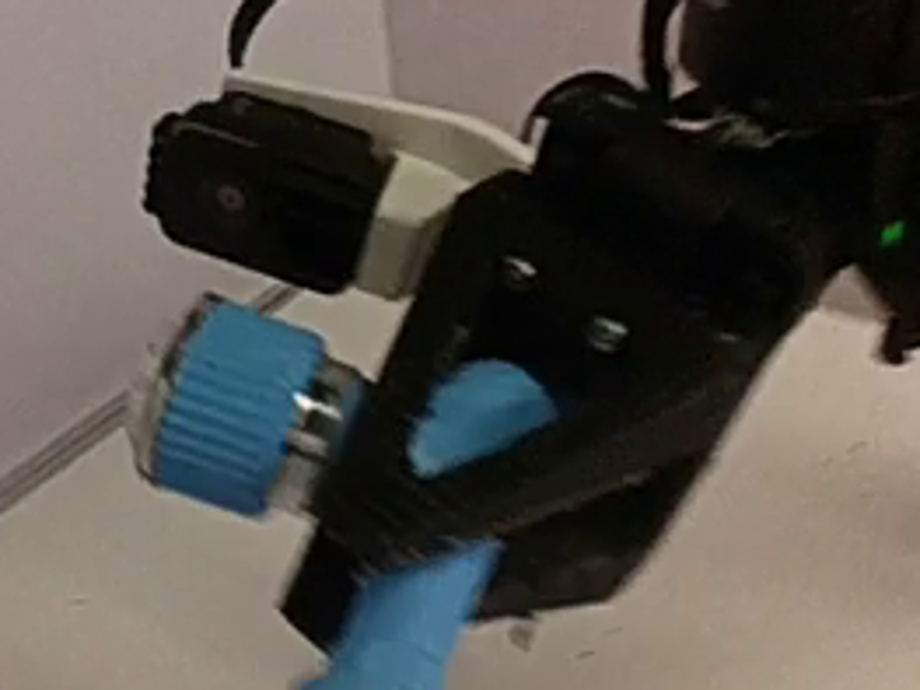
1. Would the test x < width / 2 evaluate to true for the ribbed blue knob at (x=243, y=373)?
yes
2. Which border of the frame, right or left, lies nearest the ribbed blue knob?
left
